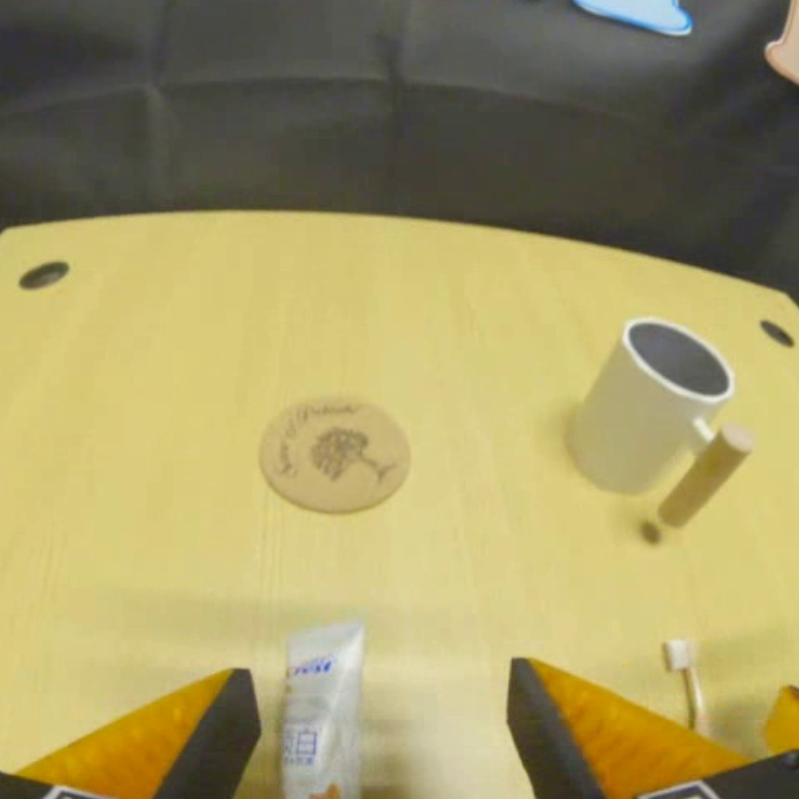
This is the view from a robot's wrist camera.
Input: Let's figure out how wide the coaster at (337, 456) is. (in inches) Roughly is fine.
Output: 4
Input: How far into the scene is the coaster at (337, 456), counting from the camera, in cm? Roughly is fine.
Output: 35
